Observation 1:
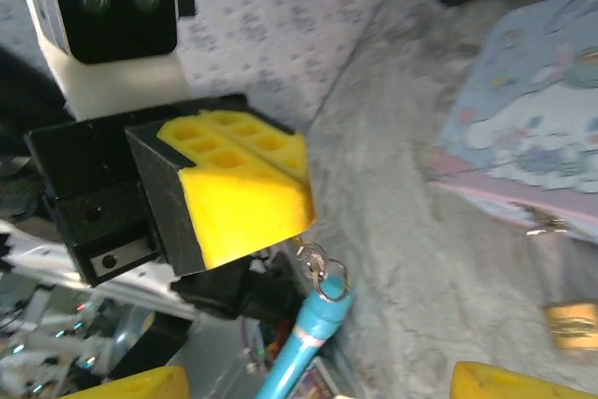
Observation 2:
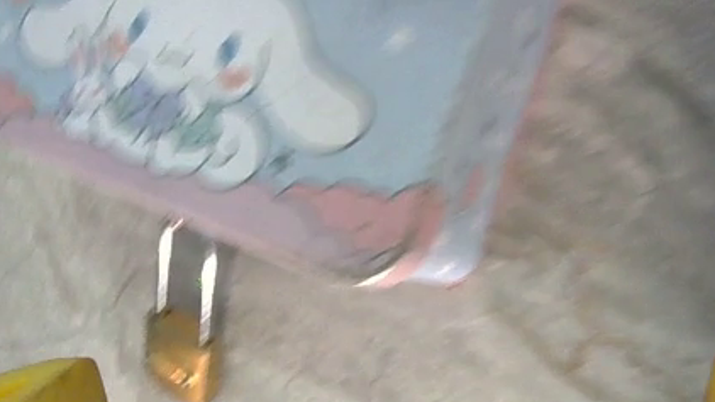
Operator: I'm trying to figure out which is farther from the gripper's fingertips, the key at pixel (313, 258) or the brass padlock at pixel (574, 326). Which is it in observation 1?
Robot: The brass padlock.
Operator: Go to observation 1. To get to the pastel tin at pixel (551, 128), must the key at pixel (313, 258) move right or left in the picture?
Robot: Right.
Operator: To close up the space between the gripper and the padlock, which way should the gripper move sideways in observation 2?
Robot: Left.
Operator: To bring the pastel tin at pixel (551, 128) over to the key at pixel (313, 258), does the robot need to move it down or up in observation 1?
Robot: Down.
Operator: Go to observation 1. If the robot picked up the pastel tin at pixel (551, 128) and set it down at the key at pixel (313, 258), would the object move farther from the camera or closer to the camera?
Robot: Closer.
